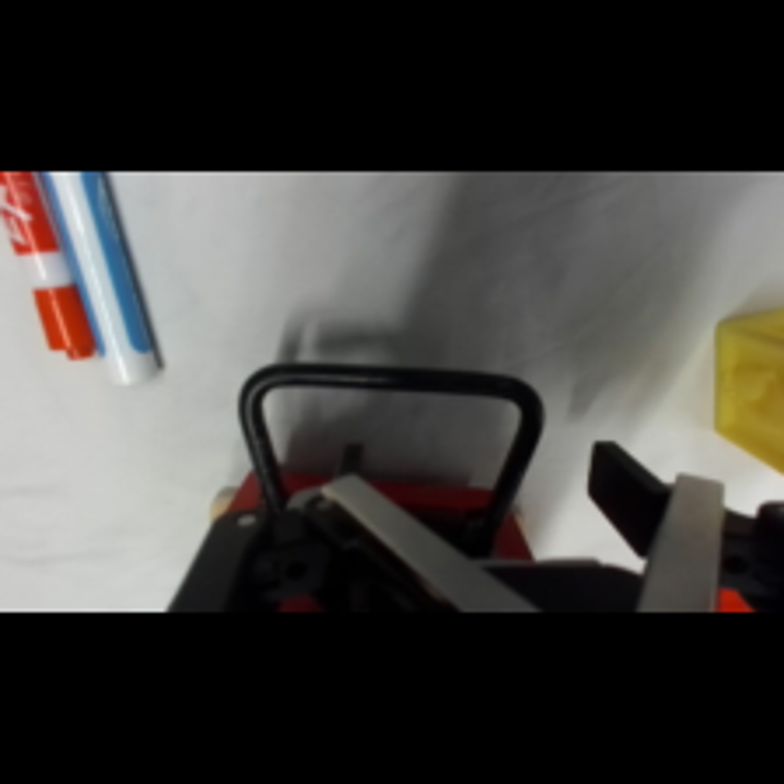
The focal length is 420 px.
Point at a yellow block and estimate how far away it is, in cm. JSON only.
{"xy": [750, 351], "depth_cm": 17.2}
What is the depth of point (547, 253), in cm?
17.2
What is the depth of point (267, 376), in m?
0.13
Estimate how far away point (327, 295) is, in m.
0.18
